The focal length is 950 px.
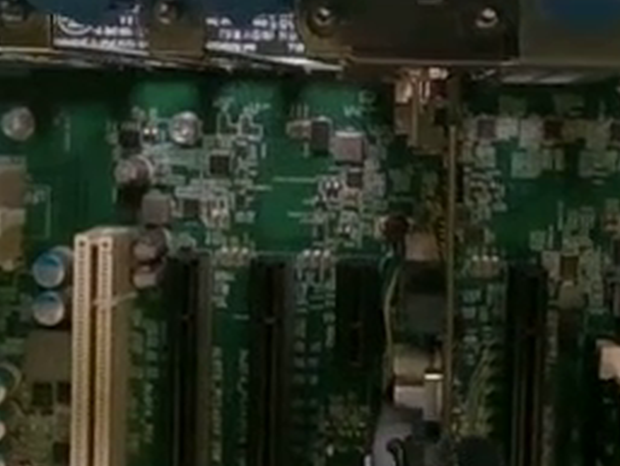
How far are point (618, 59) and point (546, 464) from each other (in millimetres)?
144

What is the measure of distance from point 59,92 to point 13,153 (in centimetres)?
1.9

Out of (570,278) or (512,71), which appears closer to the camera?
(512,71)

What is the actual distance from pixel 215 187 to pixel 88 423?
63 millimetres

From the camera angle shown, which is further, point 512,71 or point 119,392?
point 119,392

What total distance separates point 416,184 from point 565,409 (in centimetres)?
6.6

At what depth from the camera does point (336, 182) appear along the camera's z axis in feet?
0.77

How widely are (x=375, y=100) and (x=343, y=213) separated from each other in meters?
0.03

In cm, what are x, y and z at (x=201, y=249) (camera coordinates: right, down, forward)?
(-2.6, 0.4, 23.9)

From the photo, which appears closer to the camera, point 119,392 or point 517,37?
point 517,37

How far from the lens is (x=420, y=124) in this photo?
0.23m

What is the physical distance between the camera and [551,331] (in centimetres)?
23.1

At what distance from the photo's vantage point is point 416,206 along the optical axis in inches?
9.12

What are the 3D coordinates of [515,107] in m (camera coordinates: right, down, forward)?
(0.050, -0.030, 0.225)

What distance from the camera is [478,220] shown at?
0.23 metres

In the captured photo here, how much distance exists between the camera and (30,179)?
24.2 cm

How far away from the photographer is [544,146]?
0.23m

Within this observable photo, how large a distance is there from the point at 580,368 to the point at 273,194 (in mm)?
86

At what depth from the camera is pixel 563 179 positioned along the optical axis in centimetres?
22.6

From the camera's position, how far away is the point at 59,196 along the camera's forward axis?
24.2cm

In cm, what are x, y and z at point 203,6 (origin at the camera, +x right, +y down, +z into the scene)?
(-1.3, -2.7, 11.1)
